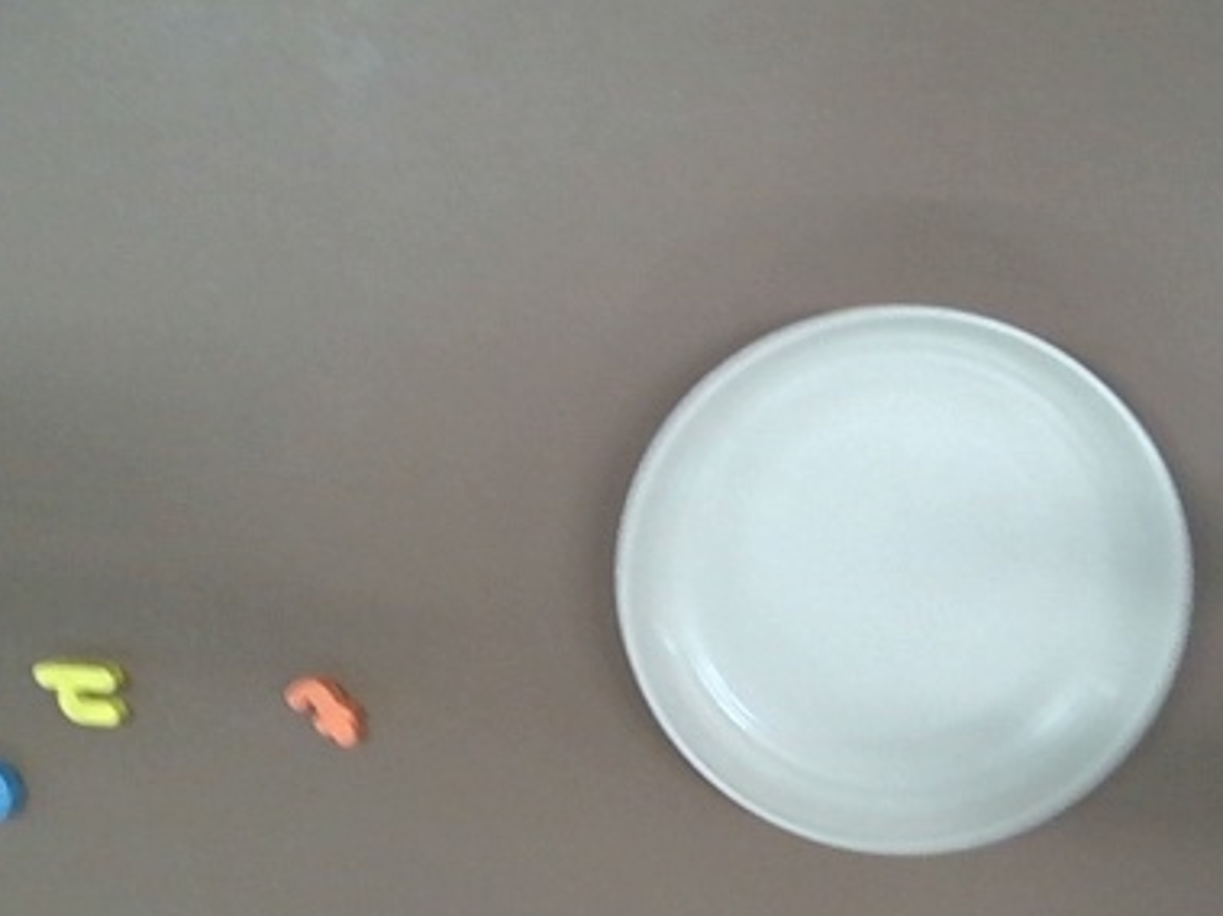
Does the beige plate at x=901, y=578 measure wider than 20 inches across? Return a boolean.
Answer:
false
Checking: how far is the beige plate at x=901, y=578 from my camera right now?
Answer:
About 46.0 centimeters.
